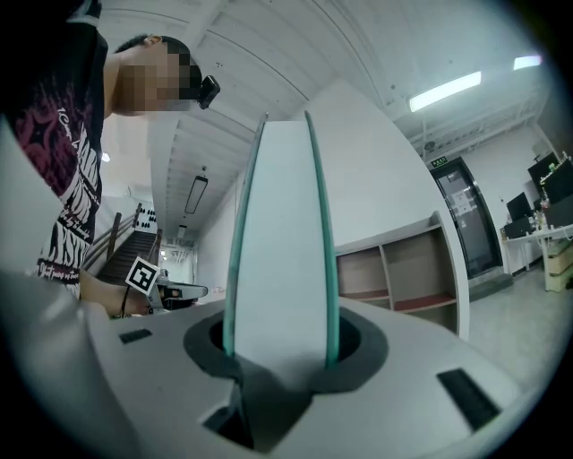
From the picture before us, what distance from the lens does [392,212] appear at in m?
0.55

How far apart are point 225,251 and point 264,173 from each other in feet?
6.97

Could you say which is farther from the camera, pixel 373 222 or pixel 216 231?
pixel 216 231

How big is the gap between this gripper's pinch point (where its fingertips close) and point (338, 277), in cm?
70.8

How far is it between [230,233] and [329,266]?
200.9 centimetres

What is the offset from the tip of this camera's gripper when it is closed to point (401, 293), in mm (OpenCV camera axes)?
(523, 244, 351)

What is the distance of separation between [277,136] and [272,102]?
1.69 metres

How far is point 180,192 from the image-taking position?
2.22 meters

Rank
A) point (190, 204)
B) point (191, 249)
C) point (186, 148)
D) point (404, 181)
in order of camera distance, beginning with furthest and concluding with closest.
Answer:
point (191, 249) → point (190, 204) → point (186, 148) → point (404, 181)

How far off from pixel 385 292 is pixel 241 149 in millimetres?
2123

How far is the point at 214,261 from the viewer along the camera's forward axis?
2.30 m

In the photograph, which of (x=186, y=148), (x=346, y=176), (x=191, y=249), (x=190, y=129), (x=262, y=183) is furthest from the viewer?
(x=191, y=249)

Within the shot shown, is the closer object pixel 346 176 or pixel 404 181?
pixel 404 181

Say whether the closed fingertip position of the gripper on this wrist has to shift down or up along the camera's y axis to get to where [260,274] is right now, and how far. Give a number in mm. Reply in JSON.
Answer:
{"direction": "up", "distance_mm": 28}

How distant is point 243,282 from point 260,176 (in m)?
0.07

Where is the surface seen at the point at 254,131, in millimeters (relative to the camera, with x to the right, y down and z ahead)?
(-388, -1202, 1471)

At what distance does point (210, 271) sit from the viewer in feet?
7.92

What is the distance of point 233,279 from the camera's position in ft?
0.21

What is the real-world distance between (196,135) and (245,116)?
2.275 feet

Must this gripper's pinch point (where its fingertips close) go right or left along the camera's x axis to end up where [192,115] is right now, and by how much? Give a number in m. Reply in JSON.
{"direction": "left", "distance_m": 1.065}

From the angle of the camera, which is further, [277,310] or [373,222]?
[373,222]

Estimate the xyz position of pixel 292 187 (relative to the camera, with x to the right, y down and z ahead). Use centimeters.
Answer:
(0.4, -2.6, 8.7)

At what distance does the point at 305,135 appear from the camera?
0.328ft

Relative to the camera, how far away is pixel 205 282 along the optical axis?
2.65m

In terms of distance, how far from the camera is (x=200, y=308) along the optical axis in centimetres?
6.8

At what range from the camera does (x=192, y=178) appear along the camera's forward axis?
6.554 ft

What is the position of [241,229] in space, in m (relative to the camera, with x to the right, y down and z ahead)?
(-0.025, 0.002, 0.075)
